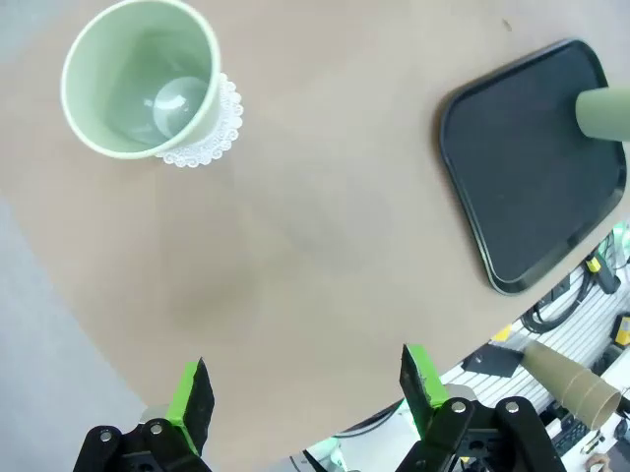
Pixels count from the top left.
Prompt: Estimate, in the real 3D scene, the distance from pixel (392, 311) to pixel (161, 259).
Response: About 25.0 cm

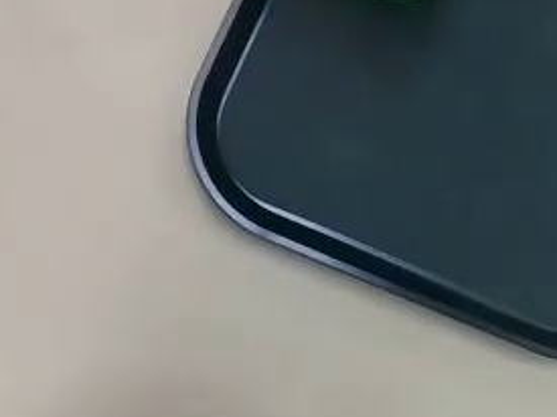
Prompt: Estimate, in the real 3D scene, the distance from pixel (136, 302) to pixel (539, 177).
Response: About 21.4 cm

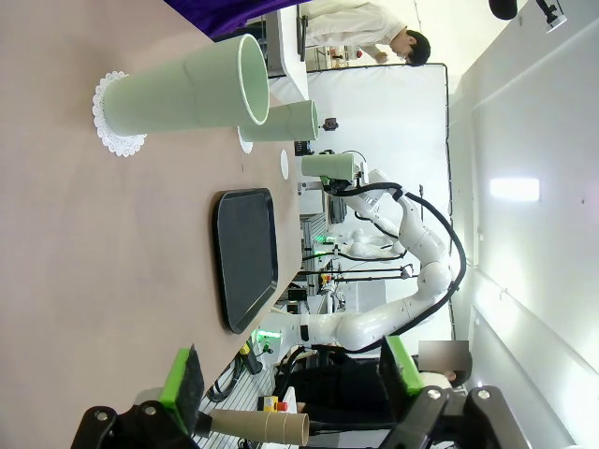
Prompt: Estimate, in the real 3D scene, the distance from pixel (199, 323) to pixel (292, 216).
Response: About 72.3 cm

